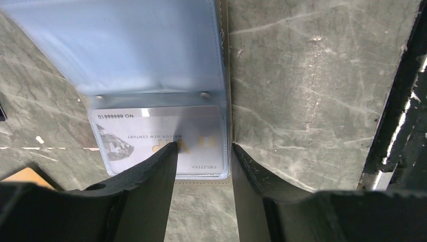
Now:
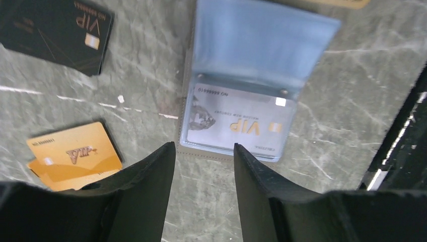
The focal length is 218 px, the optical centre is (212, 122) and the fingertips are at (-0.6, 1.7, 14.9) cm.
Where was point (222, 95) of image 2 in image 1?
[127, 117]
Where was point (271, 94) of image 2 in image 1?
[185, 103]
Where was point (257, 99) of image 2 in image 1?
[169, 113]
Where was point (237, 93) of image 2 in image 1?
[143, 111]
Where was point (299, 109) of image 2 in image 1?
[239, 114]
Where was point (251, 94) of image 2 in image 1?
[159, 109]
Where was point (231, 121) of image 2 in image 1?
[152, 144]
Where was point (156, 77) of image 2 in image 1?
[61, 111]
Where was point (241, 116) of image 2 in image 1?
[160, 137]
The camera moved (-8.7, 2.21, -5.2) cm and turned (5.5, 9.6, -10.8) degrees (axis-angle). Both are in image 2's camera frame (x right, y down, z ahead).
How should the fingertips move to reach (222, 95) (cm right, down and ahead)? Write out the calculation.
Same point in image 1: (127, 117)
Lens distortion: small
Corrected for the turn = (127, 117) rotated by (-5.5, -9.6, 10.8) degrees = (83, 118)
Parallax in x = 83 - 222 = -139 px
Pixels from centre = 83 - 212 = -129 px
Depth = (focal length × move right - pixels from centre × move ahead) / parallax = (218 × (-8.7) - (-129) × (-5.2)) / (-139) = (-1896.6 - 670.8) / (-139) = -2567.4 / (-139) = 18.5 cm
Right of the camera = (x - centre x) × depth / focal length = (222 - 212) × 18.5 / 218 = 0.8 cm
Down from the camera = (y - centre y) × depth / focal length = (95 - 122) × 18.5 / 218 = -2.3 cm
Offset = (right, down, depth) - fingertips = (0.8, -2.3, 18.5) - (-0.6, 1.7, 14.9) = (1.4, -4.0, 3.6) cm
Between the fingers? no
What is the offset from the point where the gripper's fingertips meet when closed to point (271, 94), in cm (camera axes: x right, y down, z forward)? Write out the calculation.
Same point in image 1: (185, 103)
Lens distortion: small
Corrected for the turn = (185, 103) rotated by (-5.5, -9.6, 10.8) degrees = (149, 115)
Parallax in x = 149 - 271 = -122 px
Pixels from centre = 149 - 212 = -63 px
Depth = (focal length × move right - pixels from centre × move ahead) / parallax = (218 × (-8.7) - (-63) × (-5.2)) / (-122) = (-1896.6 - 327.6) / (-122) = -2224.2 / (-122) = 18.2 cm
Right of the camera = (x - centre x) × depth / focal length = (271 - 212) × 18.2 / 218 = 4.9 cm
Down from the camera = (y - centre y) × depth / focal length = (94 - 122) × 18.2 / 218 = -2.3 cm
Offset = (right, down, depth) - fingertips = (4.9, -2.3, 18.2) - (-0.6, 1.7, 14.9) = (5.5, -4.0, 3.3) cm
Between the fingers? no
